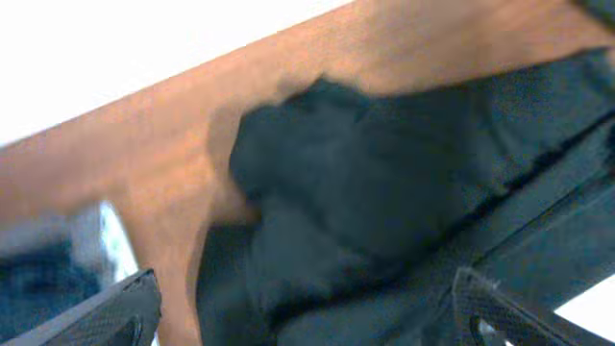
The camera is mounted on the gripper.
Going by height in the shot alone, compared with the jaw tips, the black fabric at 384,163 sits higher.
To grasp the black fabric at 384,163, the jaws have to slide right.
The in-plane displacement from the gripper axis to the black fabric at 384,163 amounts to 8.9 centimetres to the right and 7.8 centimetres down.
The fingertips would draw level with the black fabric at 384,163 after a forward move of 26.0 centimetres.
